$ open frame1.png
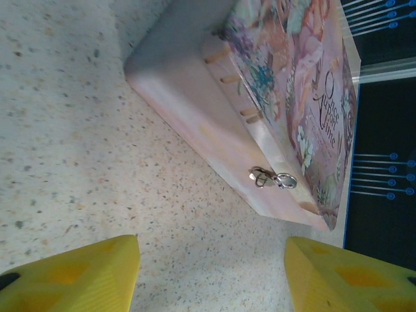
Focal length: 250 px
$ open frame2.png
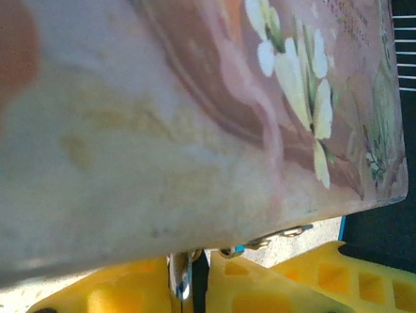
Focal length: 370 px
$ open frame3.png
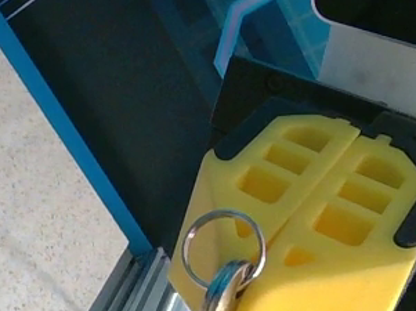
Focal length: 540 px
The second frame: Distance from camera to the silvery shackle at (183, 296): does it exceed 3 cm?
yes

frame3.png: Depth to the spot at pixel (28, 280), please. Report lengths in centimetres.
around 50.4 cm

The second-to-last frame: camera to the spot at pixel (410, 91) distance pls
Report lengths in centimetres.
around 57.6 cm

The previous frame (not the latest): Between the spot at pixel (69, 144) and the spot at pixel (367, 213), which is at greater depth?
the spot at pixel (367, 213)

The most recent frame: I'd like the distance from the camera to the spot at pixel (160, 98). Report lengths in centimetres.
around 69.0 cm

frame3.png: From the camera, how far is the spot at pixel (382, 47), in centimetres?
around 16.6 cm

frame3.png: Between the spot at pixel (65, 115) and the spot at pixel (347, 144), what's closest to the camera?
the spot at pixel (347, 144)

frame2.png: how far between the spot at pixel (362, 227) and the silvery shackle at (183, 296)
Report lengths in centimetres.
around 62.6 cm

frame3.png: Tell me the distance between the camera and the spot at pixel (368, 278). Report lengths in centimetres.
around 10.3 cm

